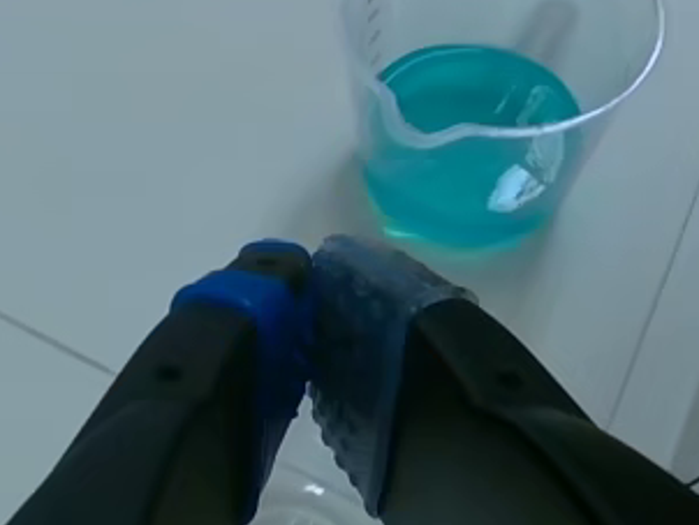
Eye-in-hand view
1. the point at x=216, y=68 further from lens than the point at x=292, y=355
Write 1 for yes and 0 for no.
1
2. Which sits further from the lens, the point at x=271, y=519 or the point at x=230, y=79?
The point at x=230, y=79.
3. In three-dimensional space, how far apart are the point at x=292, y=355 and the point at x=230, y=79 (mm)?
274 mm.
